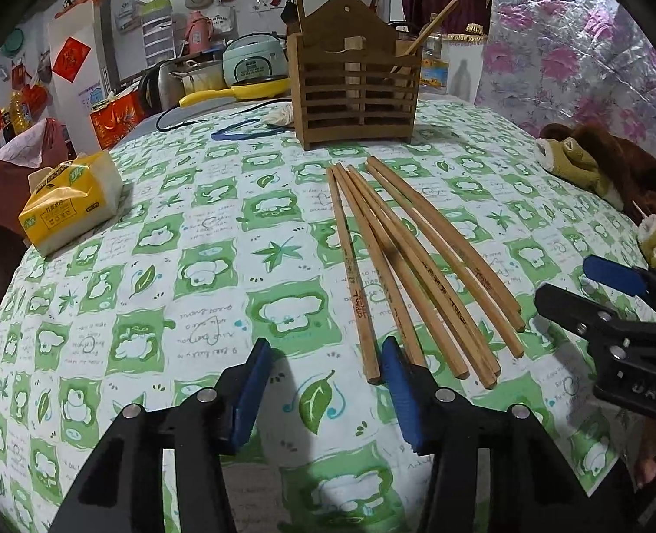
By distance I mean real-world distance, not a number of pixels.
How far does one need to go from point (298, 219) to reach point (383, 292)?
8.4 centimetres

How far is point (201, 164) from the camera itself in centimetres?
26.6

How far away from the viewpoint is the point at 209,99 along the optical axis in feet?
1.651

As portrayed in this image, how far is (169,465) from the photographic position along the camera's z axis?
7.8 centimetres

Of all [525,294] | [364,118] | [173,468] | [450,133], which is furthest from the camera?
[450,133]

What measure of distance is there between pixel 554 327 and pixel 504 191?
16.4cm

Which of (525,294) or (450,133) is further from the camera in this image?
(450,133)

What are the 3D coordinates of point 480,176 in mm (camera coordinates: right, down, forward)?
(166, -100, 247)

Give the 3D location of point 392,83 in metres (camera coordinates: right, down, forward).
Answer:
(0.074, -0.211, 0.249)

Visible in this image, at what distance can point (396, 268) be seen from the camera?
0.158 metres

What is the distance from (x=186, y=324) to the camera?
0.429 feet

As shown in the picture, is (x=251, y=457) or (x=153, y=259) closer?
(x=251, y=457)

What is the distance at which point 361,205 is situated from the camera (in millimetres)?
198

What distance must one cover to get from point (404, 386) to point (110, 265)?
0.221 m

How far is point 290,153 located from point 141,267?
0.625 feet

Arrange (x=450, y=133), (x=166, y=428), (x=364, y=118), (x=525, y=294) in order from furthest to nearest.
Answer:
(x=450, y=133), (x=364, y=118), (x=525, y=294), (x=166, y=428)

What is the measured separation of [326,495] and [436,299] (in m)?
0.113

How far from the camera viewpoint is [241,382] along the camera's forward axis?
78 millimetres

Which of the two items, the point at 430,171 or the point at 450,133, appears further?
the point at 450,133

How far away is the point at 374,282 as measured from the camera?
5.98 inches

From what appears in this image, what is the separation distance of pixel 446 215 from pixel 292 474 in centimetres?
20.2

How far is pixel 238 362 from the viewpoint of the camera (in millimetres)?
117

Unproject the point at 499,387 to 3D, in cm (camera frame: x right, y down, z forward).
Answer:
(8.6, 6.0, 10.3)
